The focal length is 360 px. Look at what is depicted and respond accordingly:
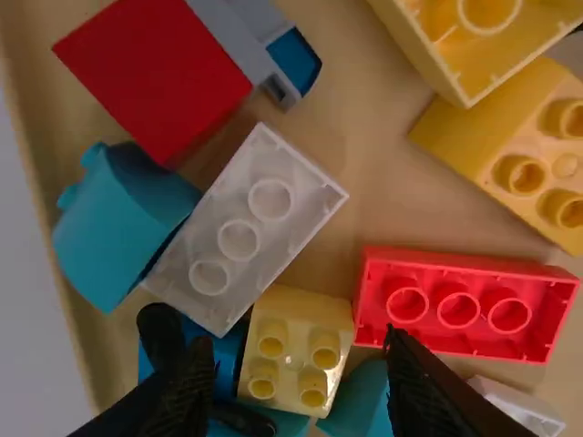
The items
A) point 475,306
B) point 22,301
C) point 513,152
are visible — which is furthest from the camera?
point 22,301

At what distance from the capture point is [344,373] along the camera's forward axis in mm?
134

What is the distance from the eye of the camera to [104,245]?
0.304ft

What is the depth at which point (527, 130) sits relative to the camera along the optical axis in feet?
0.28

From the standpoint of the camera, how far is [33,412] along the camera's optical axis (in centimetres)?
16.2

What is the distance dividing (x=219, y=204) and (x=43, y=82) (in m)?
0.07

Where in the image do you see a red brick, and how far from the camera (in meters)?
(456,304), 0.116 meters

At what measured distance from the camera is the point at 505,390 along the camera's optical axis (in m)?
0.13

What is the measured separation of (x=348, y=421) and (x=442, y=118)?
0.333 feet

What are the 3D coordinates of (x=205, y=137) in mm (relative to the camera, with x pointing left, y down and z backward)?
(26, -23, -97)

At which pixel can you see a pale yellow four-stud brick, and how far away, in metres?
(297, 351), 0.114 metres

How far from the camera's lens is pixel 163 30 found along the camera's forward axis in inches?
3.14

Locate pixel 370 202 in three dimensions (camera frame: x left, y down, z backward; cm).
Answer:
(-2.3, -0.6, -11.5)

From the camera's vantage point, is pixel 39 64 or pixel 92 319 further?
pixel 92 319

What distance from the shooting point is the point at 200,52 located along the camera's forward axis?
8.2 cm

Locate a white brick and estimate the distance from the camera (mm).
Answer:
(246, 228), 107 mm

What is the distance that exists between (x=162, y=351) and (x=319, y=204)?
64mm

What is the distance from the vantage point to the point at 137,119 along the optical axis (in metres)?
0.08

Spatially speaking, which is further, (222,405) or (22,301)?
(22,301)

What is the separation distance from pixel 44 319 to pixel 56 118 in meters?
0.08
